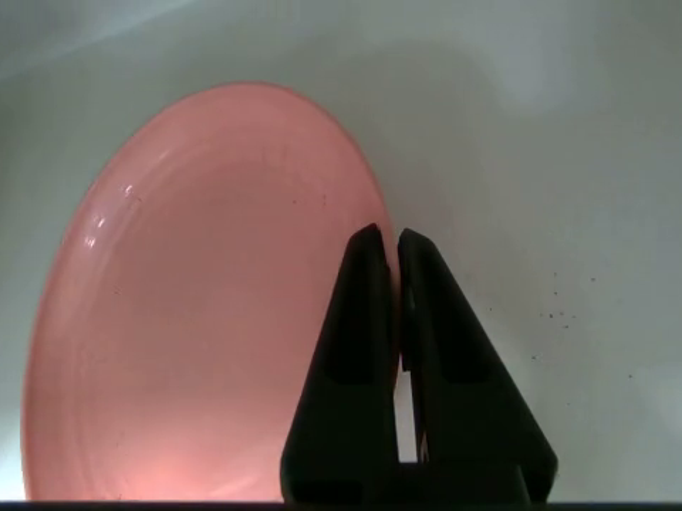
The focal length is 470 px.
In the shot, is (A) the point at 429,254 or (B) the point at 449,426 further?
(A) the point at 429,254

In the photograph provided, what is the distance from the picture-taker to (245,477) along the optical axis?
14.0cm

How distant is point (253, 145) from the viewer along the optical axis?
15.7 centimetres

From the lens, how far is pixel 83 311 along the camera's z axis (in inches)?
7.33

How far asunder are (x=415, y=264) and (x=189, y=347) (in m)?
0.099

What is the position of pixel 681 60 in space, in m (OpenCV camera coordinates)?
(0.108, -0.062, 0.142)

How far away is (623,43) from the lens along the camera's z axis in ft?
0.512

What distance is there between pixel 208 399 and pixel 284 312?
4.1 cm

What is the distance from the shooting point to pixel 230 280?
0.526 ft

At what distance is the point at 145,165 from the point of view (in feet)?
0.586

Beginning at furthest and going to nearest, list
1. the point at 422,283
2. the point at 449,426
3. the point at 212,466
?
the point at 212,466 > the point at 422,283 > the point at 449,426

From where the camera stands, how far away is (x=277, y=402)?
0.143 metres

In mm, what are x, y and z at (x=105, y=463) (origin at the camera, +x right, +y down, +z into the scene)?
(-83, 74, 166)

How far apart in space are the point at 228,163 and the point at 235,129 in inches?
0.48

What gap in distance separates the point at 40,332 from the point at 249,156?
0.113m

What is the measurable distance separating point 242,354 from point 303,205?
53 mm

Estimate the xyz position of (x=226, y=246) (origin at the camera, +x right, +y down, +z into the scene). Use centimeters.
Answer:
(-4.0, -0.3, 16.4)

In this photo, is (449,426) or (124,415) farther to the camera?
(124,415)

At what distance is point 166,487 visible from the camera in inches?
6.01

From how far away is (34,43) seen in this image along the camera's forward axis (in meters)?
0.445

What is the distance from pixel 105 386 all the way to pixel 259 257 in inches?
3.18

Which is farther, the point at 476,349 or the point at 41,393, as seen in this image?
the point at 41,393

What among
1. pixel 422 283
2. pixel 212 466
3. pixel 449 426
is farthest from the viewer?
pixel 212 466
